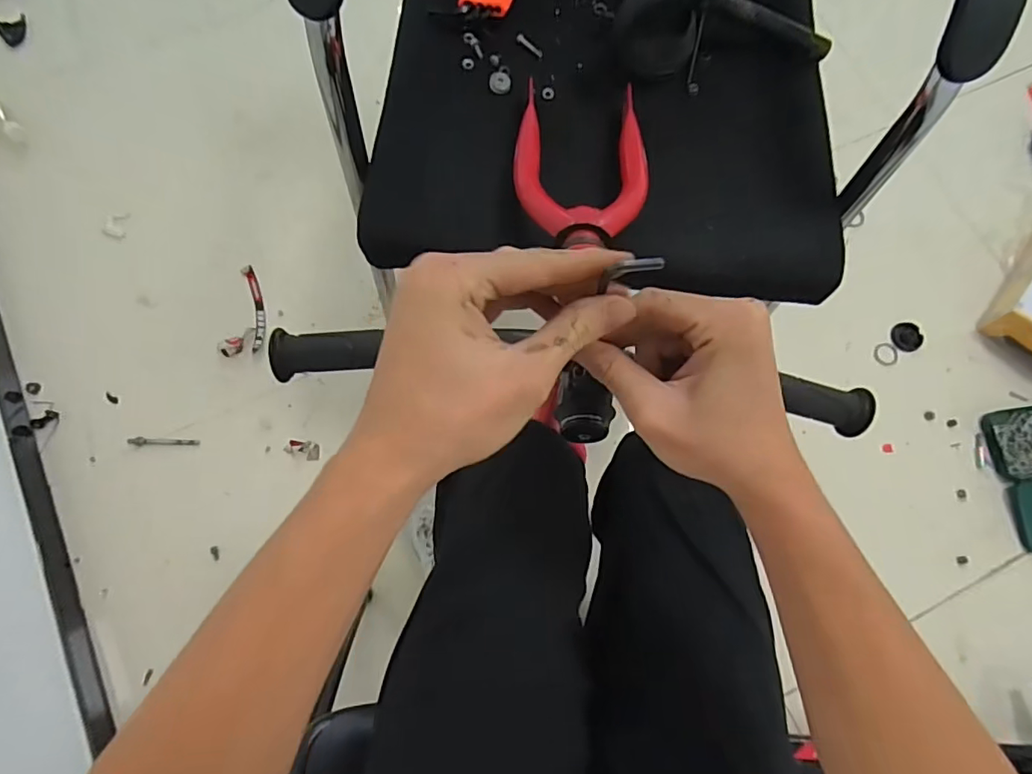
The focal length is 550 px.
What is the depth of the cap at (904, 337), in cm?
101.1
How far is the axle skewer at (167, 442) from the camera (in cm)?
92.0
